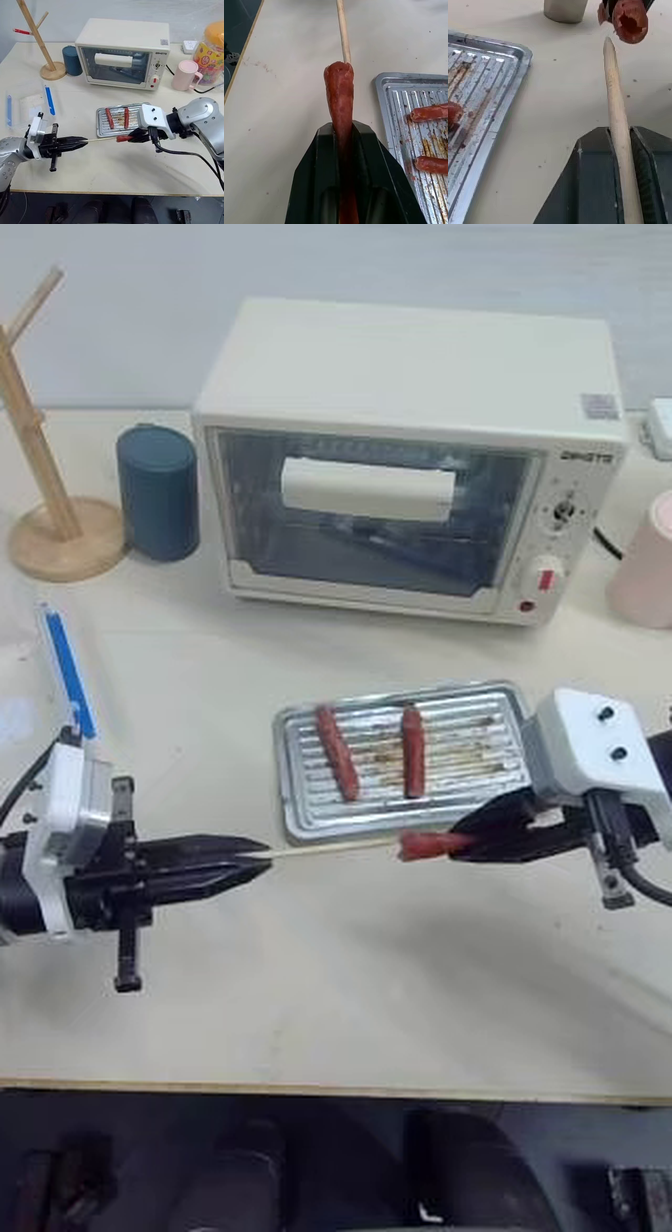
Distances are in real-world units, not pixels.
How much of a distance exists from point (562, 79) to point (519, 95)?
0.161ft

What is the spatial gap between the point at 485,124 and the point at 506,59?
102 millimetres

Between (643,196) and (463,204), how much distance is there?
0.16 meters

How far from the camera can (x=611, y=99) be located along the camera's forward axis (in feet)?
0.41

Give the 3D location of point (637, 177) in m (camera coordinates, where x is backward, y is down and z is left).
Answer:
(-0.081, 0.014, -0.016)

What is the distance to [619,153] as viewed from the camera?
8.9 centimetres

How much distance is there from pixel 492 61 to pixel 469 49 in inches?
1.15

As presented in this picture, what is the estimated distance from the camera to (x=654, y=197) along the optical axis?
0.224 ft

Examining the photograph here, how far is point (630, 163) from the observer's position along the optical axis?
86 mm

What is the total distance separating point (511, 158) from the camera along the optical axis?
261mm

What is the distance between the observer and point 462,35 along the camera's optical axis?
1.251 feet

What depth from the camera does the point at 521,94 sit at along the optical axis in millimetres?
327

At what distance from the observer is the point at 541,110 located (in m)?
0.31

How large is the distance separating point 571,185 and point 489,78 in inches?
10.68

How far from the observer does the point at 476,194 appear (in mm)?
232

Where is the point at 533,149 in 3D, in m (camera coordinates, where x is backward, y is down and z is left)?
(-0.271, 0.026, 0.018)

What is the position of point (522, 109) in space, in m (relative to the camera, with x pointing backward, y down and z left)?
(-0.309, -0.002, 0.029)

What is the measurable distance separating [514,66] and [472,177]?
0.477 ft
